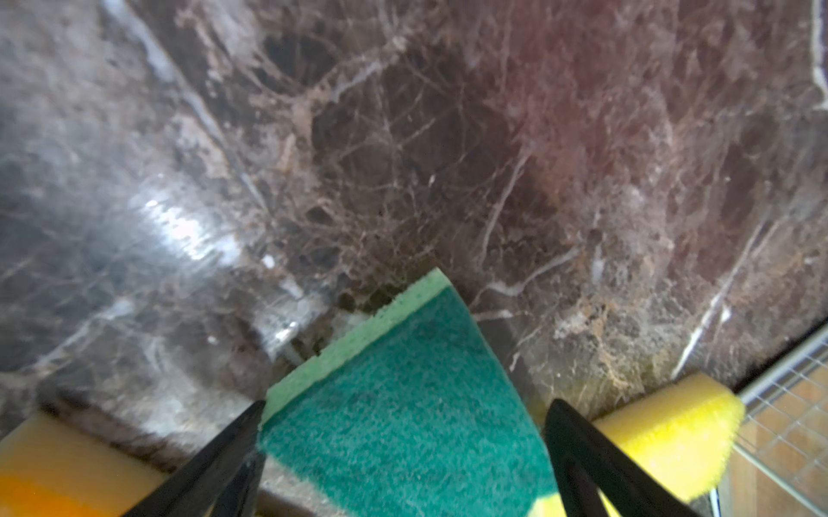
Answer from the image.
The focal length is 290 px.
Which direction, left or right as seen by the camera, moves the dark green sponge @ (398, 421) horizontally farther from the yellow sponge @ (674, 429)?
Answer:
left
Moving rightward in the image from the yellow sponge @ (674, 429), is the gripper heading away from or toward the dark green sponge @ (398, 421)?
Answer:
away from
